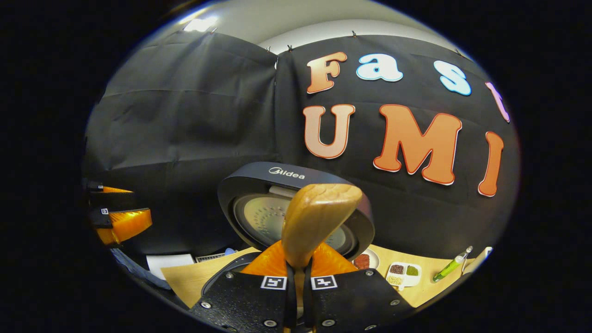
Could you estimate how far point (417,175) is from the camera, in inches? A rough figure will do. 17 in
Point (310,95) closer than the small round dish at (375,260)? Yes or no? No
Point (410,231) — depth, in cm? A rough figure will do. 45 cm
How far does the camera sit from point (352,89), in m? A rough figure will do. 0.55 m
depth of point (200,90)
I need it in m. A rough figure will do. 0.65 m
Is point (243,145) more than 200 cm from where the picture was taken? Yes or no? No
